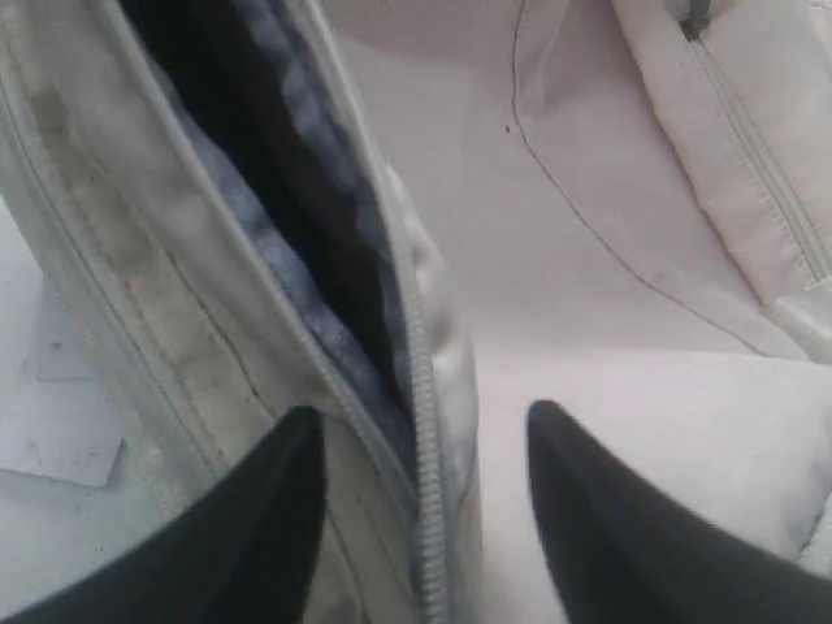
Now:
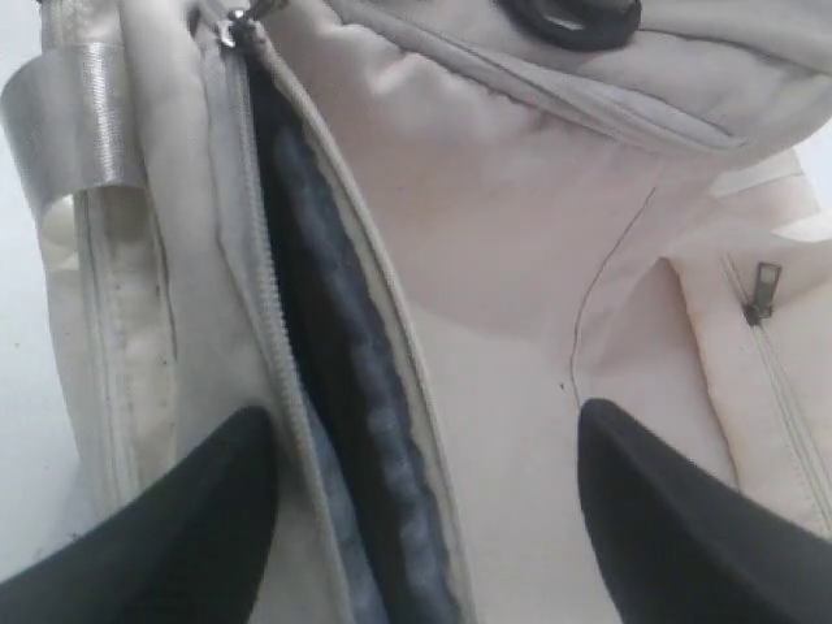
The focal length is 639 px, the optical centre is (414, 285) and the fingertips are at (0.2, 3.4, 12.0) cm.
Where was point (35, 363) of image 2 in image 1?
out of view
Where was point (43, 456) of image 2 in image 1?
[5, 273]
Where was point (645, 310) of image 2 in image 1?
[580, 35]
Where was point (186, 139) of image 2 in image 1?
out of view
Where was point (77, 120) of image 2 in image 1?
out of view
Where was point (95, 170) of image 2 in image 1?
out of view
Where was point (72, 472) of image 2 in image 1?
[38, 288]
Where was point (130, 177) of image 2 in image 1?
out of view
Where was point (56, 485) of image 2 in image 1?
[26, 300]
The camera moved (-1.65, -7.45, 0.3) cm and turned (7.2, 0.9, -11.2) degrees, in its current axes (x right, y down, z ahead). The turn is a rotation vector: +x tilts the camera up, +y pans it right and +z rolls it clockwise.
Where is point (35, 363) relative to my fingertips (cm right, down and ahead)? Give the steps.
Same point in image 1: out of view, so can't triangulate
Estimated depth ≈ 28.1 cm
Right of the camera ≈ -16.4 cm
Down from the camera ≈ 3.4 cm
From the fingertips = (right, down, depth) - fingertips = (-16.4, 3.4, 28.1) - (0.2, 3.4, 12.0) = (-16.6, 0.0, 16.1) cm
If I closed now, would that point be between the fingertips? no
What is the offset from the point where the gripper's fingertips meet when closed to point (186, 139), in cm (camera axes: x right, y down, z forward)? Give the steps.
Same point in image 1: out of view, so can't triangulate
Estimated depth ≈ 11.7 cm
Right of the camera = (x - centre x) × depth / focal length = (186 - 414) × 11.7 / 639 = -4.2 cm
Down from the camera = (y - centre y) × depth / focal length = (139 - 285) × 11.7 / 639 = -2.7 cm
From the fingertips = (right, down, depth) - fingertips = (-4.2, -2.7, 11.7) - (0.2, 3.4, 12.0) = (-4.4, -6.1, -0.3) cm
If I closed now, would that point be between the fingertips? no
